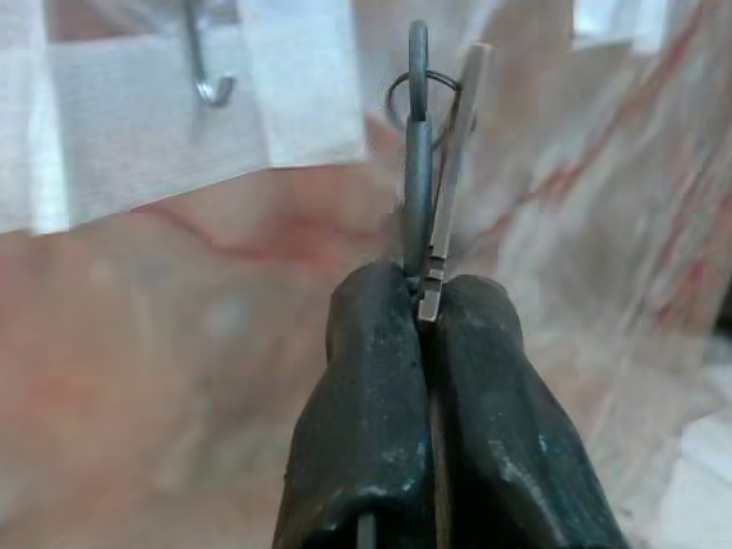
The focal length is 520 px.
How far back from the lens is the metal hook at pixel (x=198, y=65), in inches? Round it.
The depth is 5 inches.

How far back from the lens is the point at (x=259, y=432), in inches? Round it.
The depth is 7 inches.

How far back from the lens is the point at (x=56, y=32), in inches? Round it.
The depth is 4 inches.

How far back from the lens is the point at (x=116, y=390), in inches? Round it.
The depth is 5 inches.

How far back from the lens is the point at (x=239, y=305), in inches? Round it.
The depth is 6 inches.

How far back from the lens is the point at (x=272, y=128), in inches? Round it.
The depth is 6 inches.

